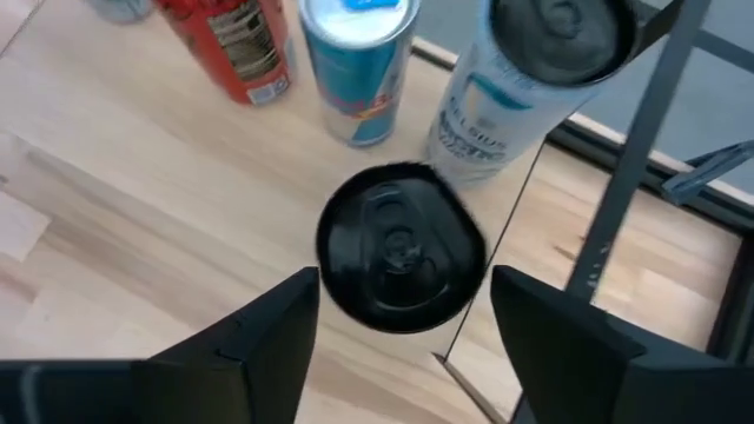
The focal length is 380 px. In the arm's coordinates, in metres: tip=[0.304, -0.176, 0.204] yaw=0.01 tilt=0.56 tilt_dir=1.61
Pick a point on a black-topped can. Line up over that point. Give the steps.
Black-topped can: at (401, 262)
Going straight down, the gripper lands at: (409, 279)
Error right in the picture ≈ -0.002 m
Error up in the picture ≈ 0.006 m
Picture right, in the arm's axes = (cos(yaw), sin(yaw)) = (cos(0.01), sin(0.01)) = (1.000, 0.010)
Picture up, in the arm's axes = (-sin(yaw), cos(yaw)) = (-0.010, 1.000)
Move = error right × picture right + error up × picture up = -0.002 × (1.000, 0.010) + 0.006 × (-0.010, 1.000) = (-0.002, 0.006) m
Target = tip + move = (0.304, -0.176) + (-0.002, 0.006) = (0.302, -0.170) m
Length of the move = √((-0.002)² + 0.006²) = 0.006 m
Already lined up (within 0.02 m)? 0.006 < 0.02, so yes
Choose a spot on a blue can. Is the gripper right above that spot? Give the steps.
Blue can: at (352, 65)
Going straight down, the gripper lands at: (409, 279)
Error right in the picture ≈ -0.021 m
Error up in the picture ≈ 0.096 m
Picture right, in the arm's axes = (cos(yaw), sin(yaw)) = (cos(0.01), sin(0.01)) = (1.000, 0.010)
Picture up, in the arm's axes = (-sin(yaw), cos(yaw)) = (-0.010, 1.000)
Move = error right × picture right + error up × picture up = -0.021 × (1.000, 0.010) + 0.096 × (-0.010, 1.000) = (-0.022, 0.096) m
Target = tip + move = (0.304, -0.176) + (-0.022, 0.096) = (0.282, -0.080) m
Length of the move = √((-0.022)² + 0.096²) = 0.098 m
Lined up (within 0.02 m)? 0.098 ≥ 0.02, so no
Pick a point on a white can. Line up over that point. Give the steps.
White can: at (536, 81)
Going straight down, the gripper lands at: (409, 279)
Error right in the picture ≈ 0.047 m
Error up in the picture ≈ 0.070 m
Picture right, in the arm's axes = (cos(yaw), sin(yaw)) = (cos(0.01), sin(0.01)) = (1.000, 0.010)
Picture up, in the arm's axes = (-sin(yaw), cos(yaw)) = (-0.010, 1.000)
Move = error right × picture right + error up × picture up = 0.047 × (1.000, 0.010) + 0.070 × (-0.010, 1.000) = (0.046, 0.070) m
Target = tip + move = (0.304, -0.176) + (0.046, 0.070) = (0.350, -0.106) m
Length of the move = √(0.046² + 0.070²) = 0.084 m
Already lined up (within 0.02 m)? 0.084 ≥ 0.02, so no
